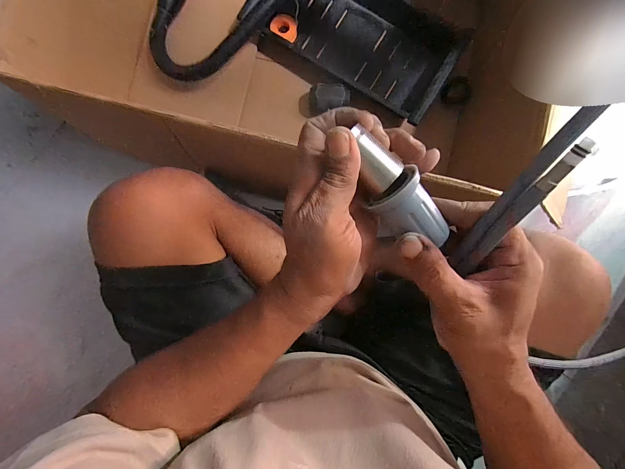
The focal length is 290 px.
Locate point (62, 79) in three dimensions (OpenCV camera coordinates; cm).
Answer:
(-39.1, -24.3, 45.8)

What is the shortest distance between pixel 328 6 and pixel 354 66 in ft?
0.449

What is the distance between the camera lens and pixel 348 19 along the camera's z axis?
59.9 cm

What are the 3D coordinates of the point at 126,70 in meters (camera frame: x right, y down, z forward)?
(-0.365, -0.321, 0.574)

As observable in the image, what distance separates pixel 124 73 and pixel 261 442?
0.674 m

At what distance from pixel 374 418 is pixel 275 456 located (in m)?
0.086

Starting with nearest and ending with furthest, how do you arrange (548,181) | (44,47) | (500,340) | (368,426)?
1. (548,181)
2. (500,340)
3. (368,426)
4. (44,47)

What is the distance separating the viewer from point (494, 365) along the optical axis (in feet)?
0.689

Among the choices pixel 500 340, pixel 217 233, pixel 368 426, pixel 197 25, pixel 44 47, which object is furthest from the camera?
pixel 197 25

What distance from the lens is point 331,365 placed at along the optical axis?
0.337 meters

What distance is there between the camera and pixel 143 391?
0.237m

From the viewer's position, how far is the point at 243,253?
372mm

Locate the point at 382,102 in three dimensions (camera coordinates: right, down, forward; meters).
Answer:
(0.138, -0.261, 0.580)

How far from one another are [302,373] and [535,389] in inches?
8.41

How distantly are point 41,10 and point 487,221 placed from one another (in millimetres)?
623

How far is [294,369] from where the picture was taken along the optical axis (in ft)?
1.096

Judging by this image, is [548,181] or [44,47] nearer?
[548,181]

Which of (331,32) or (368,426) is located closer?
(368,426)

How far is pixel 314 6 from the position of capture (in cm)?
59.8

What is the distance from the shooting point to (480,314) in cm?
20.2

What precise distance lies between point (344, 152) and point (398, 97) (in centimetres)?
47.8

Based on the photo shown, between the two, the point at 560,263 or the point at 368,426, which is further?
the point at 560,263

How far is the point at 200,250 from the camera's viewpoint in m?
0.340
